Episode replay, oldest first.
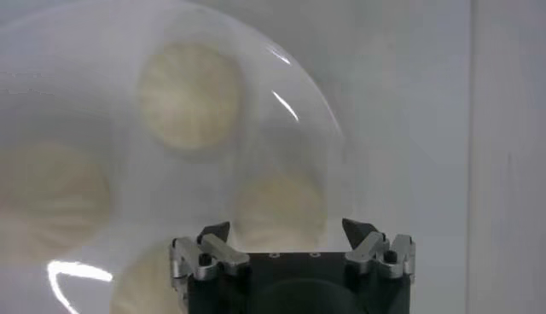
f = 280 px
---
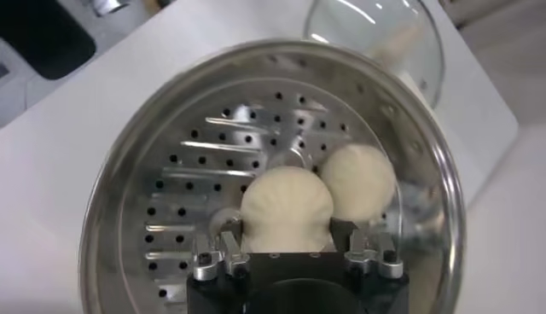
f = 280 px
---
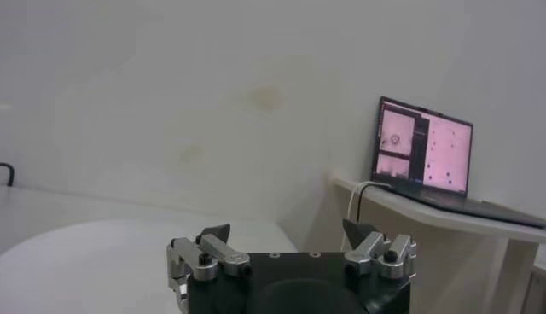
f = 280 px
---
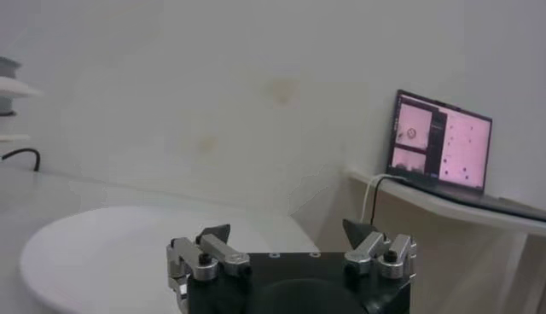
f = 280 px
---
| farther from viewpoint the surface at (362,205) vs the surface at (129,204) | The surface at (362,205) |
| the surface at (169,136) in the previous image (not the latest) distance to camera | 69.6 cm |
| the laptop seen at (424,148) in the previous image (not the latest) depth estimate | 86.4 cm |
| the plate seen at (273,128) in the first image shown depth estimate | 25.2 cm |
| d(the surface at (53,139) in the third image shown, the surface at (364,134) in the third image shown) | 79.1 cm |
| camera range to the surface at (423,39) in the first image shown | 33.0 cm |
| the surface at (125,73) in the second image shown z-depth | 37.0 cm |
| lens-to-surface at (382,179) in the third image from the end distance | 26.3 cm |
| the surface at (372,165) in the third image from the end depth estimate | 26.4 cm |
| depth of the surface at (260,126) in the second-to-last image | 75.4 cm |
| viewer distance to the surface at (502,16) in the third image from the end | 91.8 cm |
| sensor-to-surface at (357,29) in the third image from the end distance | 48.2 cm |
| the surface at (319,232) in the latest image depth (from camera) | 82.3 cm |
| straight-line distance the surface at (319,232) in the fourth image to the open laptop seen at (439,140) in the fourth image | 45.6 cm |
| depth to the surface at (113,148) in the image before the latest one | 66.4 cm |
